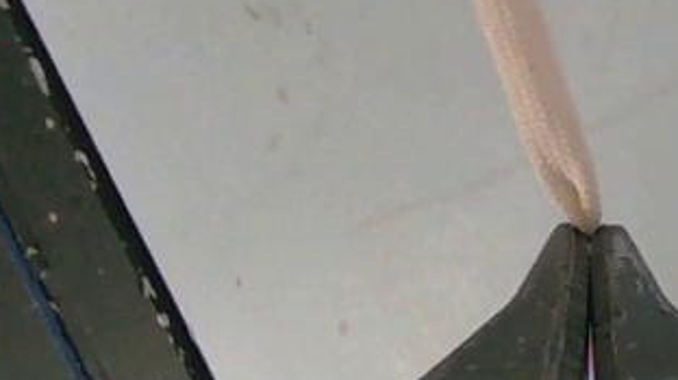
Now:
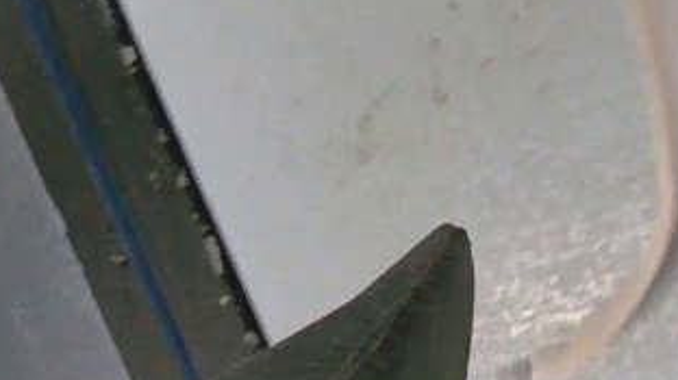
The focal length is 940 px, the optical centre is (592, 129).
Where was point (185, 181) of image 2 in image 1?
[5, 4]
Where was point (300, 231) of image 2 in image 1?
[137, 17]
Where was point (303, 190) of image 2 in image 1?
out of view
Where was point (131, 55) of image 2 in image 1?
out of view
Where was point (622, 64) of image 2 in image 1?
out of view
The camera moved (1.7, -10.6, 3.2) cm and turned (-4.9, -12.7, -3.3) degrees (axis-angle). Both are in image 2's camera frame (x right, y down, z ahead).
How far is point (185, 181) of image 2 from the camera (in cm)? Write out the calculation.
Same point in image 1: (5, 4)
Lens distortion: too large to triangulate
Estimated depth ≈ 34.2 cm
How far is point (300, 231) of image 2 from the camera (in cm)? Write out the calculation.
Same point in image 1: (137, 17)
Lens distortion: small
With the camera's turn undone = (137, 17) rotated by (4.9, 12.7, 3.3) degrees = (377, -73)
Shift in y = -73 - 231 = -304 px
Pixels from centre = -73 - 129 = -202 px
Depth = (focal length * move down - pixels from centre * move ahead) / shift = (940 * (-10.6) - (-202) * 3.2) / (-304) = (-9964 - (-646.4)) / (-304) = -9317.6 / (-304) = 30.7 cm
